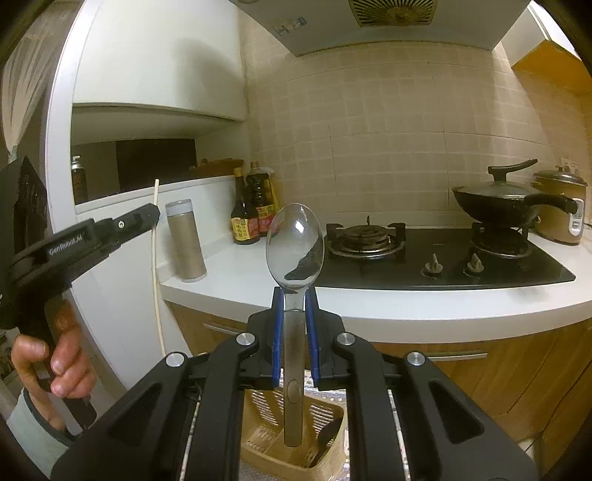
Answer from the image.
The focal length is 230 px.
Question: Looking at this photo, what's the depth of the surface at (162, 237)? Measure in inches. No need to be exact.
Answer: I'd say 23 inches.

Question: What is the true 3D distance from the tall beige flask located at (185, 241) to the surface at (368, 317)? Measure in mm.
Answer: Estimated: 450 millimetres.

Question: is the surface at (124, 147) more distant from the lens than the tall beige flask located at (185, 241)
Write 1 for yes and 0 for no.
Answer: 1

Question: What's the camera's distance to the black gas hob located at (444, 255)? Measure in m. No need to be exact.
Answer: The camera is 0.47 metres from the black gas hob located at (444, 255).

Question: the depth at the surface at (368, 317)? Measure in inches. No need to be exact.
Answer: About 13 inches.

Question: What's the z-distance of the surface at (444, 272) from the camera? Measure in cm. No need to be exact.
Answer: Around 40 centimetres.

